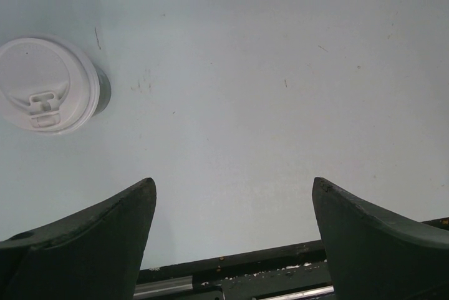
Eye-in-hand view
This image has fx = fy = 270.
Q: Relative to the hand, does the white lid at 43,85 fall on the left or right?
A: left
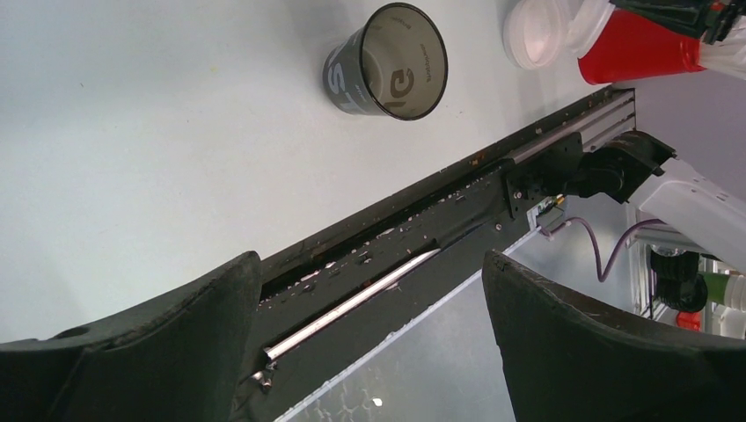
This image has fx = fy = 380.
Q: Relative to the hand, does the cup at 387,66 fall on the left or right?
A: right
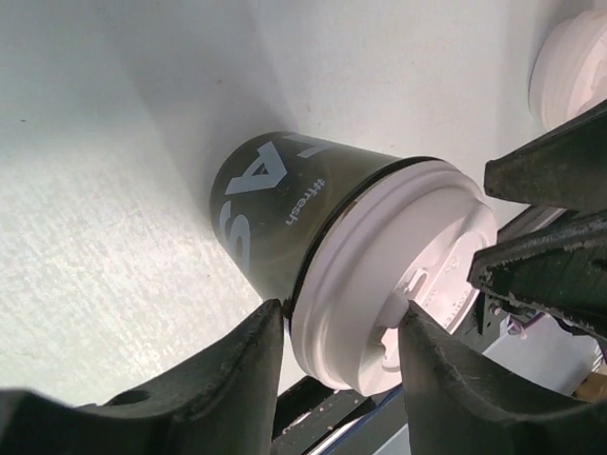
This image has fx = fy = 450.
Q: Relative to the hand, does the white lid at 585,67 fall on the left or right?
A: right
